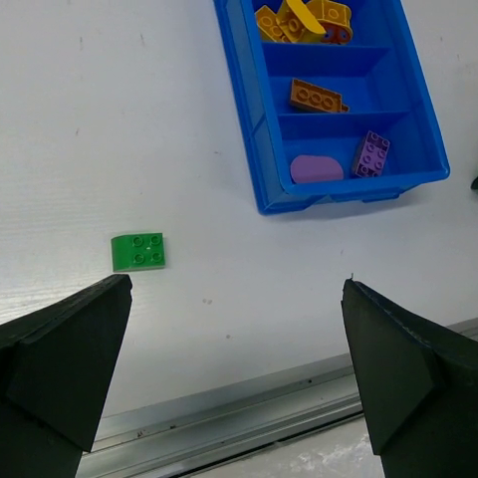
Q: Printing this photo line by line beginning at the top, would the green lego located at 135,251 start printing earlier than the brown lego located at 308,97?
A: no
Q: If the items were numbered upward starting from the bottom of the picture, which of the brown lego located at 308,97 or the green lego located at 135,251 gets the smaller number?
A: the green lego
